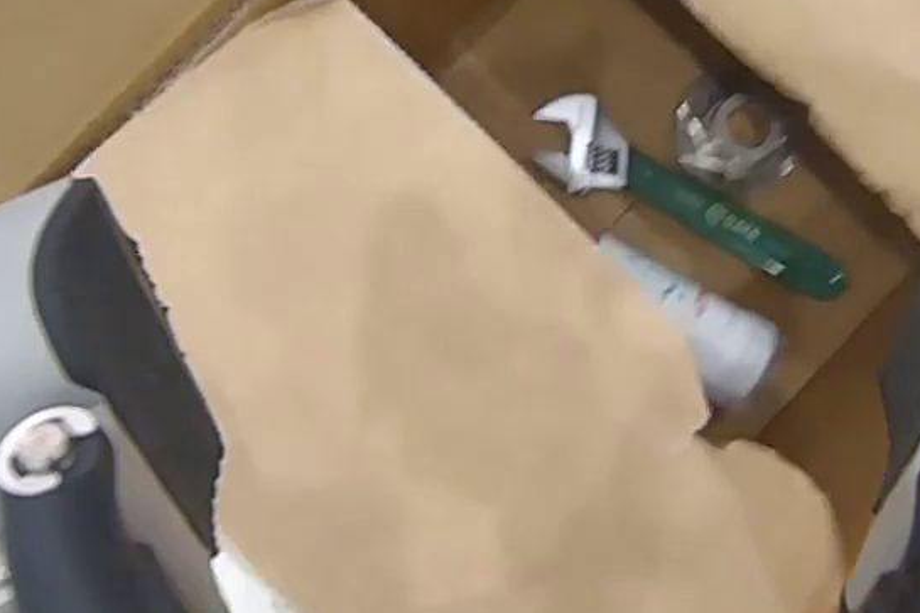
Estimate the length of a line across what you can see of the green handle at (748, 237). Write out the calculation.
Actual size ≈ 10.0 cm
Opposite edges: (628, 171), (842, 290)
Size in the image = √((842 − 628)² + (290 − 171)²) = 245 px
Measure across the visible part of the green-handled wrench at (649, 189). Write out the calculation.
Actual size ≈ 14.0 cm
Opposite edges: (535, 113), (812, 298)
Size in the image = √((812 − 535)² + (298 − 113)²) = 333 px
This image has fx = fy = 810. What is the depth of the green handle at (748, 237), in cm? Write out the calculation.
Distance from the camera = focal length × actual size ÷ size in the image = 810 × 10.0 ÷ 245 = 33.1 cm
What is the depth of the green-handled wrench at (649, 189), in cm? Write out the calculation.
Distance from the camera = focal length × actual size ÷ size in the image = 810 × 14.0 ÷ 333 = 34.1 cm
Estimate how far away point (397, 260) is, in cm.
22.0
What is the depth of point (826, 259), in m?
0.333
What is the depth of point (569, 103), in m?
0.342
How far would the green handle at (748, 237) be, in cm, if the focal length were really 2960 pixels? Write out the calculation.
Distance from the camera = focal length × actual size ÷ size in the image = 2960 × 10.0 ÷ 245 = 120.8 cm
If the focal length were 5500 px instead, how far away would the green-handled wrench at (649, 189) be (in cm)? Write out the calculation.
Distance from the camera = focal length × actual size ÷ size in the image = 5500 × 14.0 ÷ 333 = 231.2 cm
